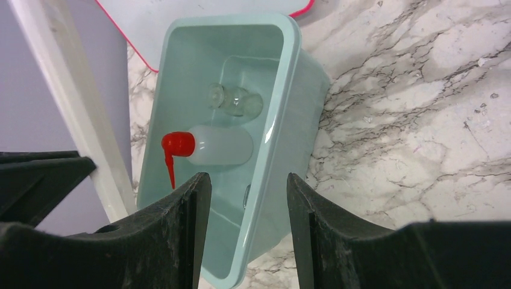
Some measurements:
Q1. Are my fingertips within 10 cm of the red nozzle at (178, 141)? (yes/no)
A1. No.

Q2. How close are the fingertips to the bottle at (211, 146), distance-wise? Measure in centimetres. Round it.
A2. 23

